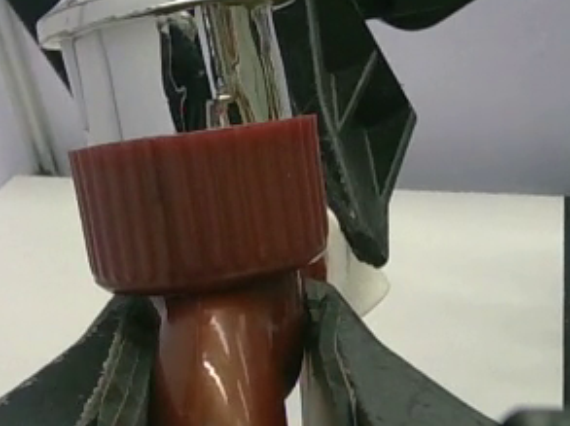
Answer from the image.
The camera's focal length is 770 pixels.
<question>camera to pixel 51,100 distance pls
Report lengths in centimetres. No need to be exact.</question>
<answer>Around 102 cm</answer>
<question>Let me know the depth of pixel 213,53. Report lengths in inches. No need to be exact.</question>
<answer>Around 4 in</answer>
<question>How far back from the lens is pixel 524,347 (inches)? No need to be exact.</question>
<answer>Around 25 in</answer>
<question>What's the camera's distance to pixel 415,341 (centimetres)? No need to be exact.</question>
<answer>Around 65 cm</answer>
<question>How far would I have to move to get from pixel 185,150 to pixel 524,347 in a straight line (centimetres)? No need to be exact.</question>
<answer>Around 58 cm</answer>
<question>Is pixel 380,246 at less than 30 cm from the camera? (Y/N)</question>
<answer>Y</answer>
